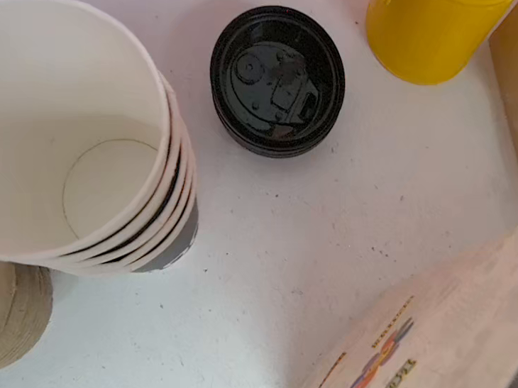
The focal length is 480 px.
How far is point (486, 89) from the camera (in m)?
0.392
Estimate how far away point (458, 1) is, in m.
0.290
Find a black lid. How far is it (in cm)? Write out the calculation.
Pixel: (278, 79)
Edges: (211, 81), (344, 81)
Size in the image = 344 - 211 = 133 px
Actual size ≈ 9.0 cm
Distance from the camera = focal length × actual size / size in the image = 480 × 9.0 / 133 = 32.5 cm
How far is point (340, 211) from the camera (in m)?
0.355
